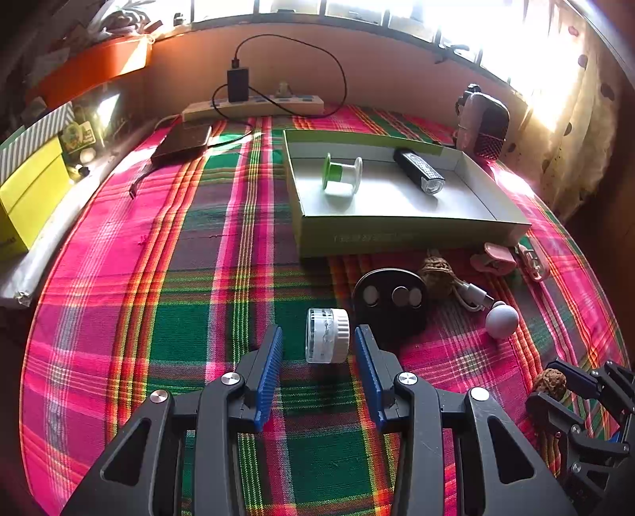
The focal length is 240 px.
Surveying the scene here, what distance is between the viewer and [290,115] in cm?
36.4

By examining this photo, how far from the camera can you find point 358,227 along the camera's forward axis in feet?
0.480

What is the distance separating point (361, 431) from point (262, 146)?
0.299m

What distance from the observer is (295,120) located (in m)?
0.349

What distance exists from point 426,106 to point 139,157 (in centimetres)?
62.6

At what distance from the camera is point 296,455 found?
0.090 meters

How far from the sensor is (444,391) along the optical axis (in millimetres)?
72

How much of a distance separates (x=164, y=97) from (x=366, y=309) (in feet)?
1.952

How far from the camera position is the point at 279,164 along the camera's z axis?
0.238 meters

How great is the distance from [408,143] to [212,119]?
307mm

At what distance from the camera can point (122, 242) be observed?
0.157 metres

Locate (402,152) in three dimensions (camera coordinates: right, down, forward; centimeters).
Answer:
(9.8, -13.5, 24.6)

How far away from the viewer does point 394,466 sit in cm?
8.8

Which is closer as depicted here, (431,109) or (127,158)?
(127,158)

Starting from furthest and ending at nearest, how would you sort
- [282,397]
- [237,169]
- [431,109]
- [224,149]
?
[431,109] > [224,149] > [237,169] > [282,397]

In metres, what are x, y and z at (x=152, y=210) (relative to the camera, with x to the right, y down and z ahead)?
(-0.152, -0.054, 0.183)

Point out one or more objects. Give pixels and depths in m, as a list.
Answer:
- torch (419,171): 0.226 m
- green spool (341,175): 0.200 m
- black disc (391,296): 0.129 m
- white jar (328,335): 0.106 m

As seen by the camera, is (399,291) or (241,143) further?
(241,143)
